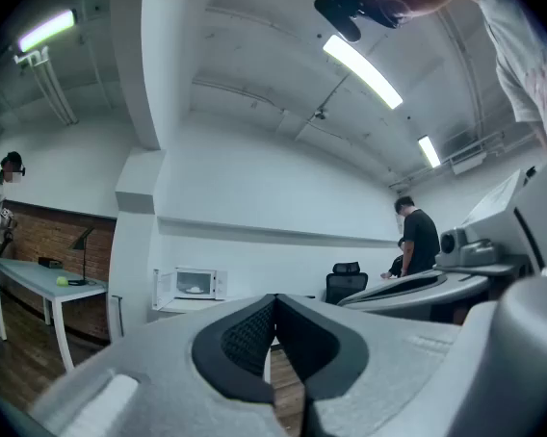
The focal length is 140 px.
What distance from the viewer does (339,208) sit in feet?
7.458

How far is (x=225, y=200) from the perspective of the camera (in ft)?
5.126

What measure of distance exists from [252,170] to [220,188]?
496mm

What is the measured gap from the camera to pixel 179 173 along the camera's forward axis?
143.4cm

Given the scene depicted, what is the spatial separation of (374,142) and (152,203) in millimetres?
3727

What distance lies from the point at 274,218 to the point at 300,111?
5.600ft

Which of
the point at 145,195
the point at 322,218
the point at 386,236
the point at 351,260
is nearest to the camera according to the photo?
the point at 145,195

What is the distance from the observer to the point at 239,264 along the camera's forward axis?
1564 millimetres

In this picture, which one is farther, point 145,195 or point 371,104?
point 371,104

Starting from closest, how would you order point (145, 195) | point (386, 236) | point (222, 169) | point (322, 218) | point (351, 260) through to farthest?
point (145, 195) → point (222, 169) → point (322, 218) → point (351, 260) → point (386, 236)

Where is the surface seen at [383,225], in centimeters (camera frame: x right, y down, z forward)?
(246.2, 14.5, 276.9)

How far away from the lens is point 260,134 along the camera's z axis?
2081mm

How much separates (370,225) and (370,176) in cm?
141.9

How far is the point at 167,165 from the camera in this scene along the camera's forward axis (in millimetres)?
1313

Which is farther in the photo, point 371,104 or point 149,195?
point 371,104

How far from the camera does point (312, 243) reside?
2031 mm

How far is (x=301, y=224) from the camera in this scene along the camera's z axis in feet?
6.112

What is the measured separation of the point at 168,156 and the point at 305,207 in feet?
5.852

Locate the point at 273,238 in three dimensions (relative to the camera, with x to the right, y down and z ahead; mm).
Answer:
(5, 251, 1826)

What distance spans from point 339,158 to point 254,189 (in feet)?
6.844

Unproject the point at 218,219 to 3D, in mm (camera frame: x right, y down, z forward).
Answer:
(-576, 13, 1464)

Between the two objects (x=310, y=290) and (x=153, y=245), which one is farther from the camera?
(x=310, y=290)

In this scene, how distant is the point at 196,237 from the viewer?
4.833 ft
